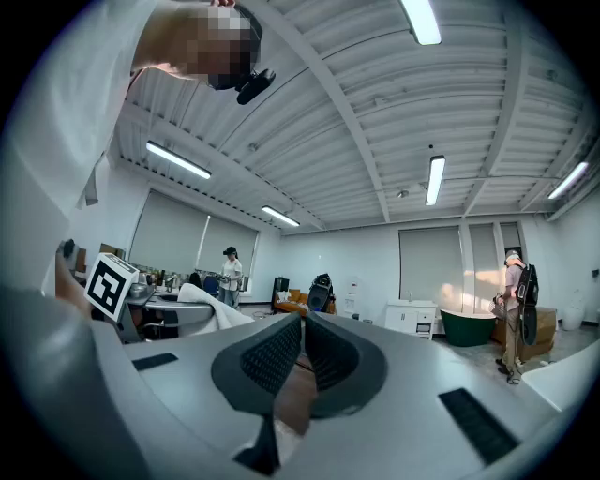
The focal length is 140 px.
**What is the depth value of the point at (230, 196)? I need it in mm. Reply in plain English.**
The z-distance from the camera to the point at (230, 196) is 3314 millimeters.

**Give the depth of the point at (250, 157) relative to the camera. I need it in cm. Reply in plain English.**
The distance between the lens and the point at (250, 157) is 203.8 centimeters.

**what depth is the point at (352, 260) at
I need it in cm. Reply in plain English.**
In camera coordinates, the point at (352, 260) has a depth of 374.9 centimeters.

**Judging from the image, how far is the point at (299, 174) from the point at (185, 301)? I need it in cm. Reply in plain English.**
Taking depth into account, the point at (299, 174) and the point at (185, 301) are 254.7 centimeters apart.

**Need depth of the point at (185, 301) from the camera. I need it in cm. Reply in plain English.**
Relative to the camera, the point at (185, 301) sits at a depth of 17.2 centimeters.

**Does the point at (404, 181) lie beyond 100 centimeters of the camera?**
Yes

